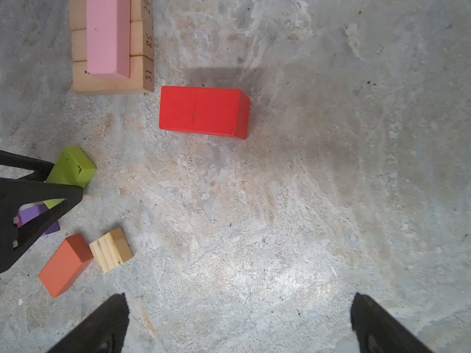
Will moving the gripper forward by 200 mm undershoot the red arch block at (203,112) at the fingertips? No.
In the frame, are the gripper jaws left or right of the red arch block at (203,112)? Right.
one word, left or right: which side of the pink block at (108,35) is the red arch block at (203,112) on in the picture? Right.
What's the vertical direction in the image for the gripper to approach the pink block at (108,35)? Up.
